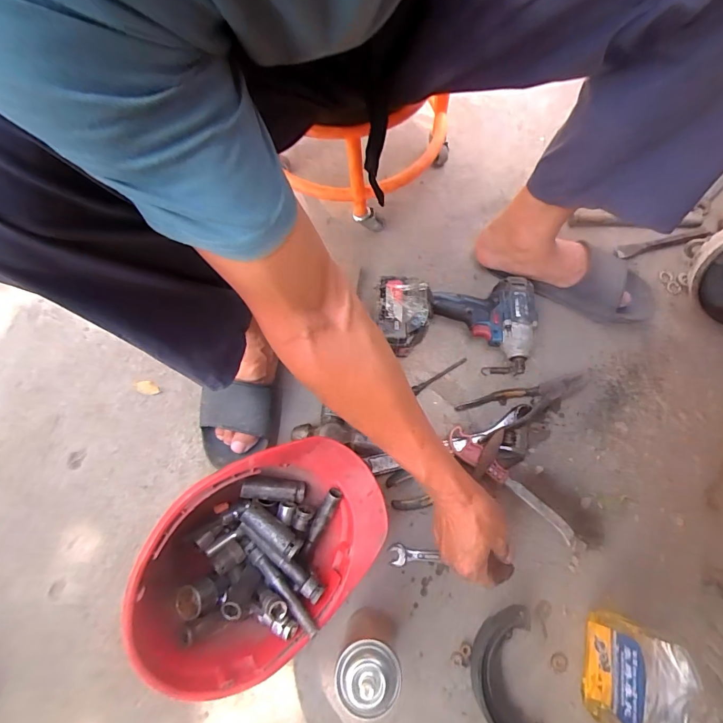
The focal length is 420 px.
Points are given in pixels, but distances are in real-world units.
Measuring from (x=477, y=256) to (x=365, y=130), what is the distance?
0.262 meters

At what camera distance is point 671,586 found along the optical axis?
541 millimetres

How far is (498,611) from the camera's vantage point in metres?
0.535

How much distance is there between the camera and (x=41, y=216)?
0.701 feet

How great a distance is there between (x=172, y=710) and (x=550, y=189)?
2.642ft

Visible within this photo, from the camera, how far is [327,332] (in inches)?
13.83

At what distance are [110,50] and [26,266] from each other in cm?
13.2

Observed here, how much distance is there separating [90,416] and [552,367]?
712 millimetres

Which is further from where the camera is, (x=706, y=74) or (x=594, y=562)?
(x=594, y=562)

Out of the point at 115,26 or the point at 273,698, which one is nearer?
the point at 115,26

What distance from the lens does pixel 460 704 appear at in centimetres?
50.3

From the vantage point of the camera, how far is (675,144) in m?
0.446

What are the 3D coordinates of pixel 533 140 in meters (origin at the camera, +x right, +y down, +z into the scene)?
(0.340, -0.437, 0.819)

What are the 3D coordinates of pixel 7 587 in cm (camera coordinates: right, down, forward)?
(-47.0, 29.9, 57.0)

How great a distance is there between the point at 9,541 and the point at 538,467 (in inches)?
29.05

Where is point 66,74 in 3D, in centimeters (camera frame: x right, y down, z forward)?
(-11.5, -11.2, 16.5)

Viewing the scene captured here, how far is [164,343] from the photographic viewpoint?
355 mm

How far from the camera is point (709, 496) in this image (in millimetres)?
585

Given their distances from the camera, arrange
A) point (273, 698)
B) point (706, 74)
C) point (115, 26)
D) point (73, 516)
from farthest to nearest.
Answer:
point (73, 516)
point (273, 698)
point (706, 74)
point (115, 26)

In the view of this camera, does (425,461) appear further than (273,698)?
No

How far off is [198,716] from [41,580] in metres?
0.272

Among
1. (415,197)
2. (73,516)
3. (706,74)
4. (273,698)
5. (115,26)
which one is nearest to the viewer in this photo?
(115,26)

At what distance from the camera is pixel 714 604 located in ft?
1.724
